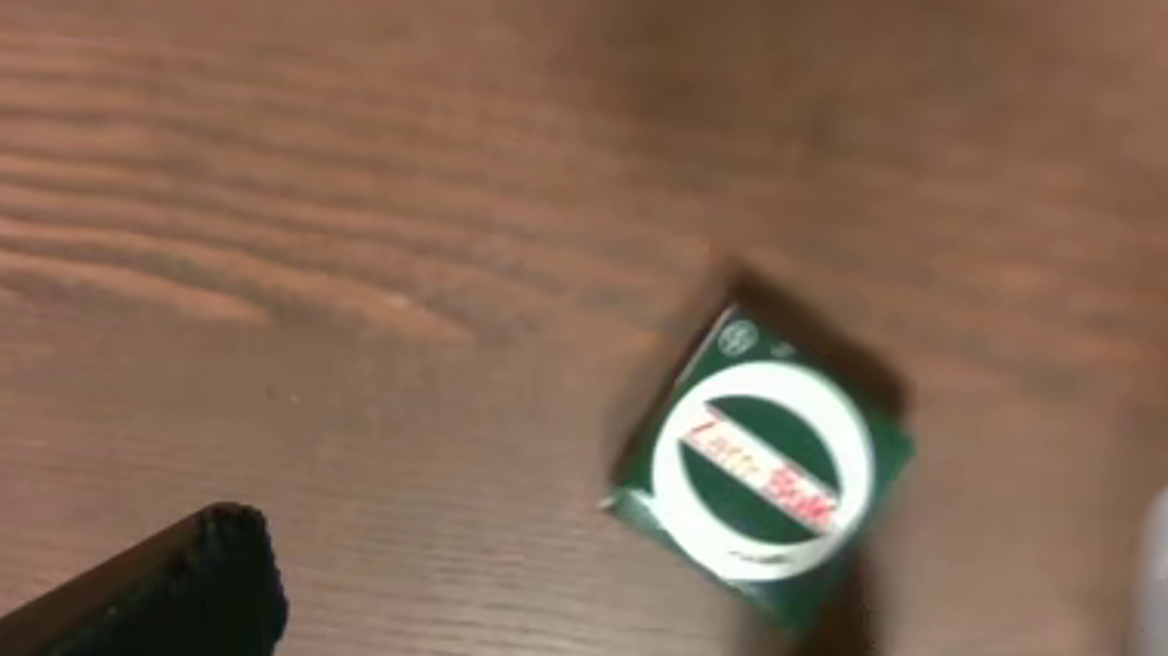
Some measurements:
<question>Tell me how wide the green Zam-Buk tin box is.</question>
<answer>6.1 cm</answer>
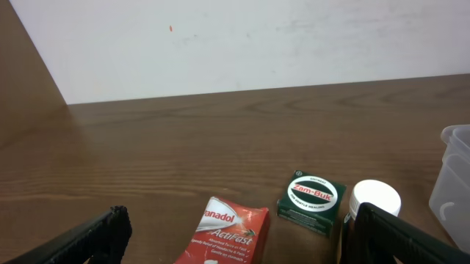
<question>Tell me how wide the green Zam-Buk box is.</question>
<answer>5.9 cm</answer>
